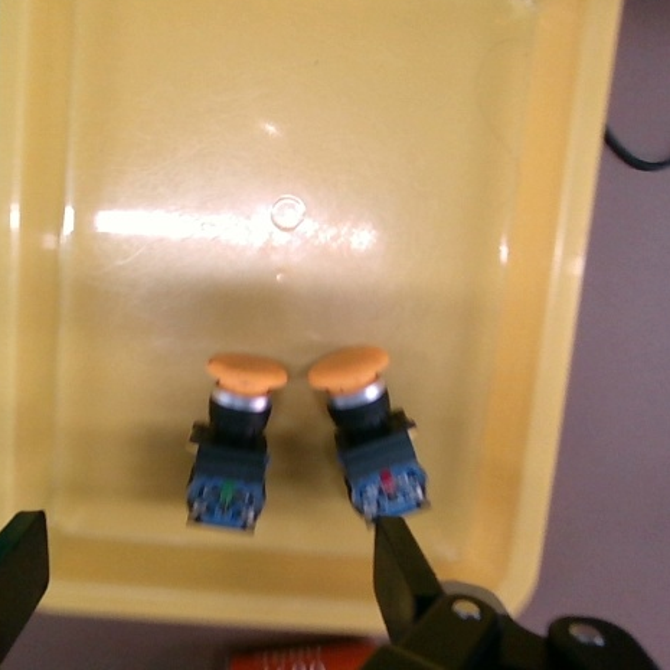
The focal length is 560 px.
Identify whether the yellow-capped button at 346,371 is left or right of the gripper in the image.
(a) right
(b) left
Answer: a
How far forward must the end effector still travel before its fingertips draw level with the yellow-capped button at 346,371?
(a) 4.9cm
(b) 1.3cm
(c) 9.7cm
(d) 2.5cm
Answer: c
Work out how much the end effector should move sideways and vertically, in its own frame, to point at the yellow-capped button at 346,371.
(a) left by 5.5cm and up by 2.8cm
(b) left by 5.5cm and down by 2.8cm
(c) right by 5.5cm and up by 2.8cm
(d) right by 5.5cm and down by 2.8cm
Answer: c
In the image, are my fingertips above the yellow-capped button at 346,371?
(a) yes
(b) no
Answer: b
